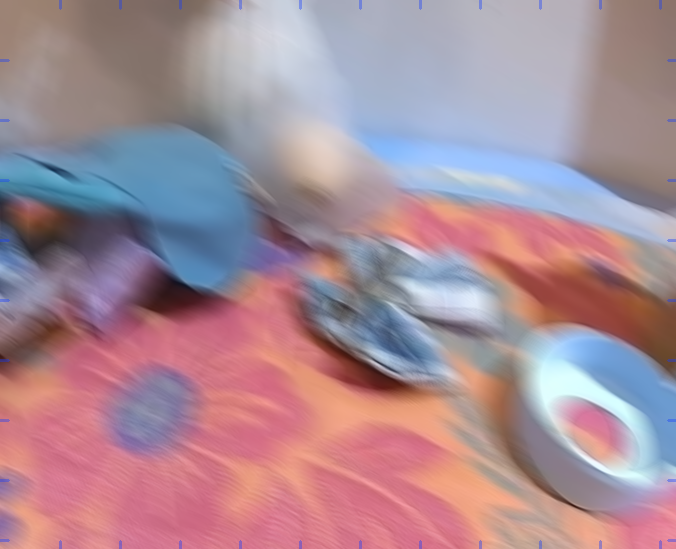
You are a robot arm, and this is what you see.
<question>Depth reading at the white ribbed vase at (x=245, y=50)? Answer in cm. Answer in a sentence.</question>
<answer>Along the camera's viewing axis, the white ribbed vase at (x=245, y=50) is 26.4 cm out.</answer>
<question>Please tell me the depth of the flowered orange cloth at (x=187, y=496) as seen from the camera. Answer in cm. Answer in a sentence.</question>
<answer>From the lens, the flowered orange cloth at (x=187, y=496) is about 13.3 cm away.</answer>
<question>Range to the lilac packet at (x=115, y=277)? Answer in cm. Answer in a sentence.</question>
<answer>The lilac packet at (x=115, y=277) has a depth from the camera of 18.0 cm.</answer>
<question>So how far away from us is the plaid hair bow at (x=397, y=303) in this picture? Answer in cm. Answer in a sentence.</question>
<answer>The picture puts the plaid hair bow at (x=397, y=303) at a depth of 20.2 cm.</answer>
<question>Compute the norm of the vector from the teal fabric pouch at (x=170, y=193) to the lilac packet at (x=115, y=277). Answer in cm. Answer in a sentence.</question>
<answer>Going straight from the teal fabric pouch at (x=170, y=193) to the lilac packet at (x=115, y=277) covers 3.7 cm.</answer>
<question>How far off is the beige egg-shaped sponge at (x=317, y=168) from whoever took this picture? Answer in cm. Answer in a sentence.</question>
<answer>From where the picture was taken, the beige egg-shaped sponge at (x=317, y=168) is about 22.8 cm away.</answer>
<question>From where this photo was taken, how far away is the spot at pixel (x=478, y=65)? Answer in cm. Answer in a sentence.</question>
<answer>From where the picture was taken, the spot at pixel (x=478, y=65) is about 37.2 cm away.</answer>
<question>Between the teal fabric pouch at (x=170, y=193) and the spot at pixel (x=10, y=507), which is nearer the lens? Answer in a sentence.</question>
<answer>Checking the spot at pixel (x=10, y=507) against the teal fabric pouch at (x=170, y=193), the one with less depth is the spot at pixel (x=10, y=507).</answer>
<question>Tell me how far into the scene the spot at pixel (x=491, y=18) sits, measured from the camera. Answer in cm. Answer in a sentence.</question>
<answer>The spot at pixel (x=491, y=18) lies at roughly 34.9 cm from the camera.</answer>
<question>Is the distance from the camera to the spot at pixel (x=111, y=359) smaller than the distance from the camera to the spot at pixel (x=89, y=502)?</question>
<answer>No.</answer>
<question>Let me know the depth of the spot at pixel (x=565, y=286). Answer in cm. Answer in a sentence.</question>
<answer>The scene depth at the spot at pixel (x=565, y=286) is 23.6 cm.</answer>
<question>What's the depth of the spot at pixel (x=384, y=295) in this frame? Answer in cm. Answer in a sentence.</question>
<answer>The camera sees the spot at pixel (x=384, y=295) at a depth of 20.2 cm.</answer>
